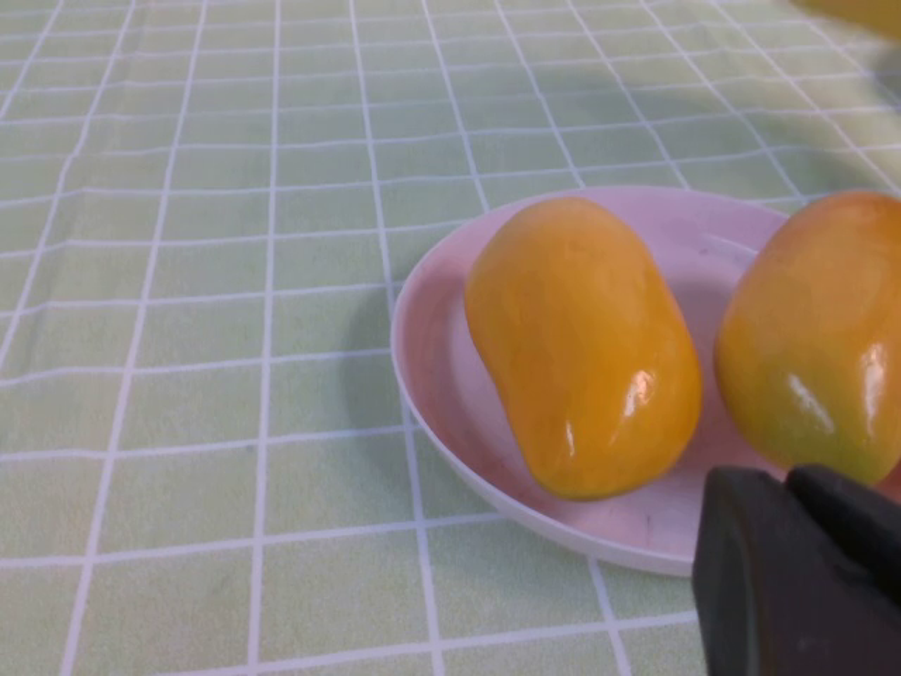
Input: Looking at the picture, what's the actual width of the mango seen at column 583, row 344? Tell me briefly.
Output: Just about 2.3 inches.
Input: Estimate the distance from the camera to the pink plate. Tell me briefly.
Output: 14.1 inches from the camera.
